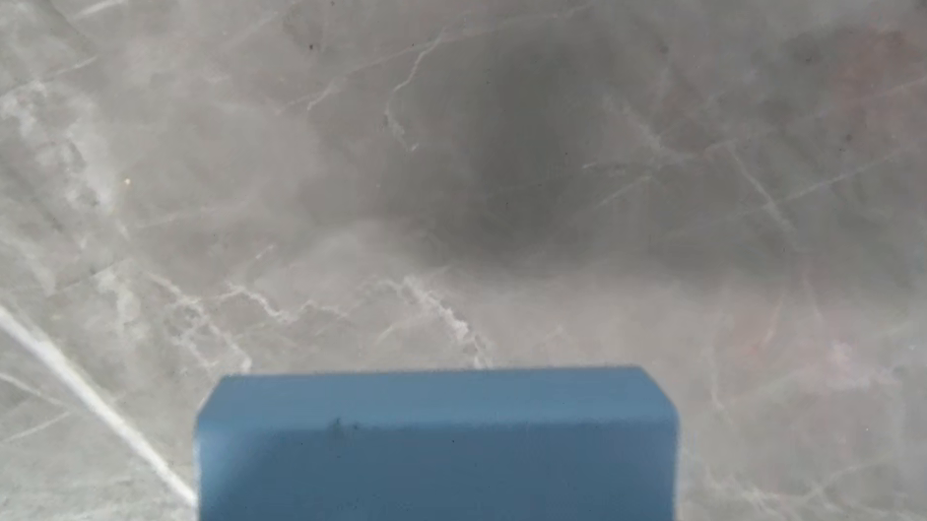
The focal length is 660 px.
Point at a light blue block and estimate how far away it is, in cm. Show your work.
Location: (424, 504)
Edge pixels: (200, 514), (673, 503)
Size in the image = √((673 − 200)² + (514 − 503)²) = 473 px
Real size ≈ 5.7 cm
Depth = focal length × real size ÷ size in the image = 660 × 5.7 ÷ 473 = 8.0 cm
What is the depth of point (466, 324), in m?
0.152
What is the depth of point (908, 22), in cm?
15.5
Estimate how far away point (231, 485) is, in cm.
7.8
